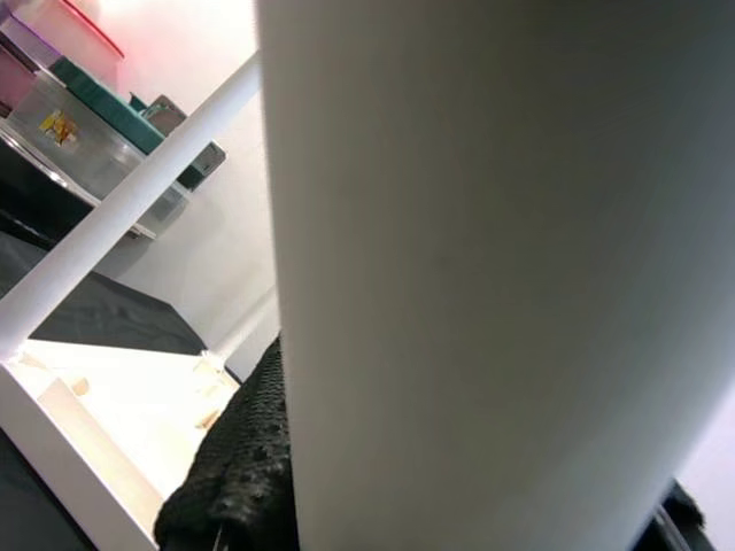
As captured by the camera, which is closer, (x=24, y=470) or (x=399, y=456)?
(x=399, y=456)

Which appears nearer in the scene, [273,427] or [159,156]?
[273,427]

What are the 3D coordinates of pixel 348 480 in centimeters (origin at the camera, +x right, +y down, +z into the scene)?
(-0.3, 3.0, 6.8)

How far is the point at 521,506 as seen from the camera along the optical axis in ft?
0.208

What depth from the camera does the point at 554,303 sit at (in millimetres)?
50

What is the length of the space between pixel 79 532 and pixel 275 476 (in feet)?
1.233

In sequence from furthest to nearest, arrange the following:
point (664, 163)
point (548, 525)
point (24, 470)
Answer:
point (24, 470)
point (548, 525)
point (664, 163)

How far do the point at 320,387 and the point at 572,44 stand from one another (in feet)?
0.158

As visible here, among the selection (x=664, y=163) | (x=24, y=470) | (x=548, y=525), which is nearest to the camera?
(x=664, y=163)

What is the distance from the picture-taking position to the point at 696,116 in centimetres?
4.2

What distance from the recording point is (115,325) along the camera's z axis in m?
0.712

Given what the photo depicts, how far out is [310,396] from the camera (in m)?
0.065

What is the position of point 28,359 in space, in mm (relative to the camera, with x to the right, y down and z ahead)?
(-291, 71, 397)

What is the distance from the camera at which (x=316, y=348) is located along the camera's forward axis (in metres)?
0.061

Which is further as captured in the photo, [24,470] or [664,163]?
[24,470]

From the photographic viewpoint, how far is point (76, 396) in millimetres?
420

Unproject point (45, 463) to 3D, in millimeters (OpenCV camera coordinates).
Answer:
(-256, 147, 368)

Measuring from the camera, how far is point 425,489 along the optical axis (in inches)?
2.54

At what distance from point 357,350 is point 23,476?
413 millimetres

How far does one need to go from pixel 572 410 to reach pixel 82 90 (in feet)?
3.484

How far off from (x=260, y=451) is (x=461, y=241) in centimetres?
4.7

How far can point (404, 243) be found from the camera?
5.0cm

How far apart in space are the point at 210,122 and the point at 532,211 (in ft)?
1.441
